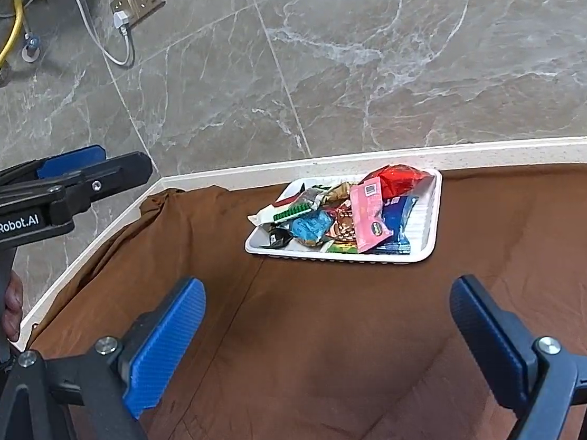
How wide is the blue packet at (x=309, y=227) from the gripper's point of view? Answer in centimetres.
It's about 6 cm across.
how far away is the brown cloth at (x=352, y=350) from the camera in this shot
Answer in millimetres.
I'd say 305 mm.
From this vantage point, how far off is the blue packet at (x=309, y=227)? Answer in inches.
It's roughly 17 in from the lens.
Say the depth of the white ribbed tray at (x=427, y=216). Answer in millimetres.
Around 436 mm.
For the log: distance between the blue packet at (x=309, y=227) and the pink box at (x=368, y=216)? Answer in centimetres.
roughly 9 cm
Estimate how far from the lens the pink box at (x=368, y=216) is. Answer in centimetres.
Maybe 41 cm.
